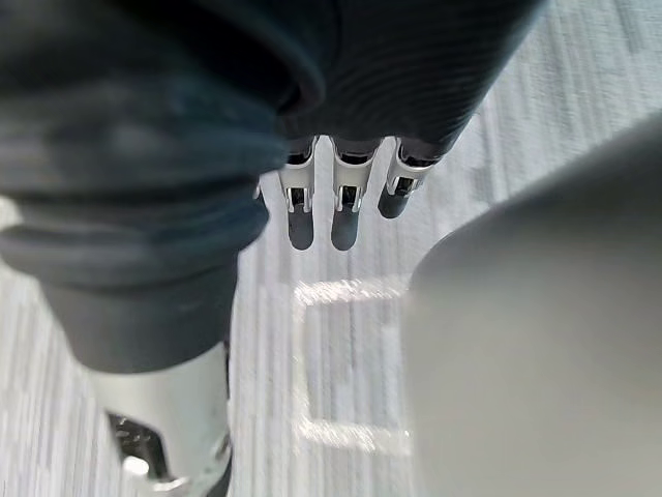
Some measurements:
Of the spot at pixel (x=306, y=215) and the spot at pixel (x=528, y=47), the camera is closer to the spot at pixel (x=306, y=215).
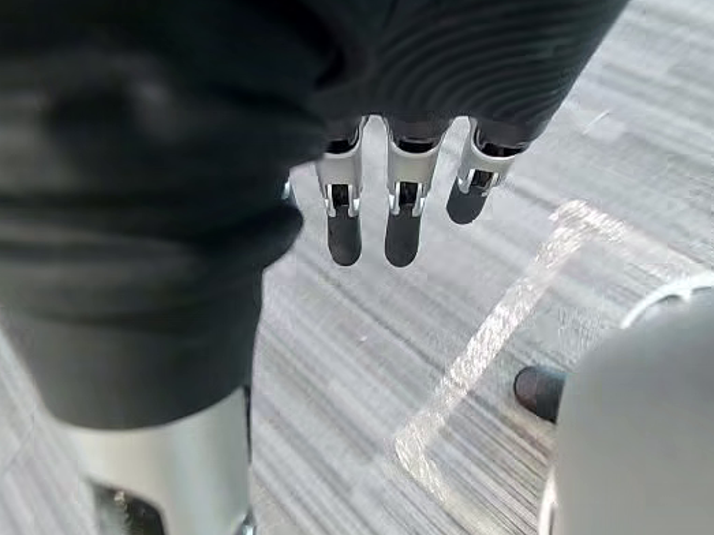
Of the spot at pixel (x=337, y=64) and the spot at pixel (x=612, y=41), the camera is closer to the spot at pixel (x=337, y=64).
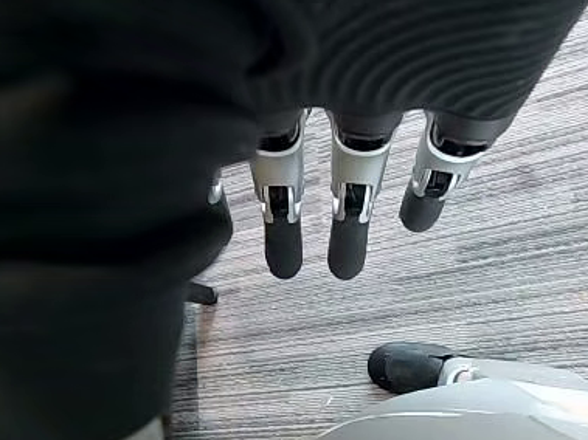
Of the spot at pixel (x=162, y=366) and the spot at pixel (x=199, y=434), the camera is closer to the spot at pixel (x=162, y=366).
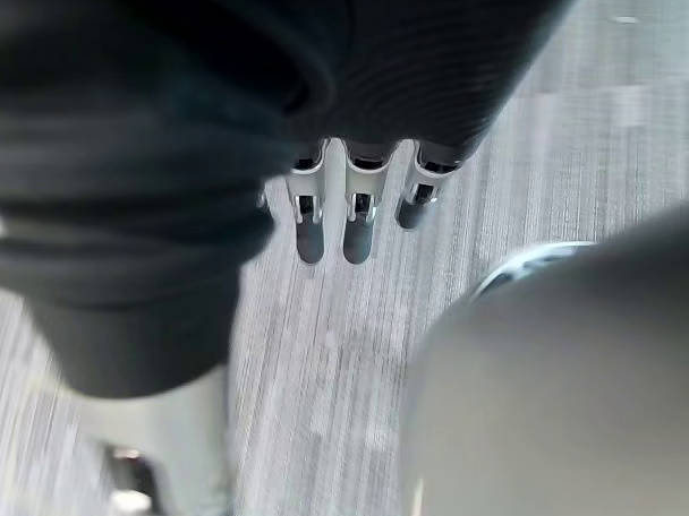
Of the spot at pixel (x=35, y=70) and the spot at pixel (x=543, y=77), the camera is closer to the spot at pixel (x=35, y=70).
